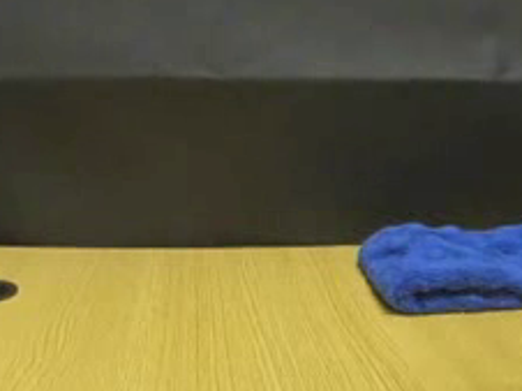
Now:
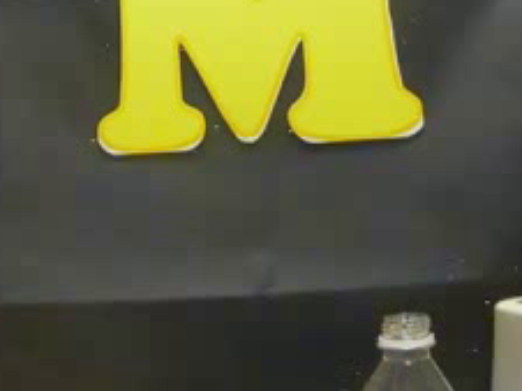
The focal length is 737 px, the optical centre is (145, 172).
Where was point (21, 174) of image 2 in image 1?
out of view
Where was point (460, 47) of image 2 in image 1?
out of view
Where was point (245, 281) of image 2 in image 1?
[481, 72]
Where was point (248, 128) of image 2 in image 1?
out of view
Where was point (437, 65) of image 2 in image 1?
out of view
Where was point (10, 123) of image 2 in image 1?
out of view
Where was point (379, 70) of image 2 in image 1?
out of view
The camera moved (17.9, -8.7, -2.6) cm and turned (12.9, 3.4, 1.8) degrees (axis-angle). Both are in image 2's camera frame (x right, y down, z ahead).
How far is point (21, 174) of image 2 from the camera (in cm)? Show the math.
In image 1: out of view, so can't triangulate
Depth by eye ≈ 73.1 cm
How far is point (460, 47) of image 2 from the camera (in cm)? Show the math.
In image 1: out of view, so can't triangulate
Depth by eye ≈ 71.5 cm
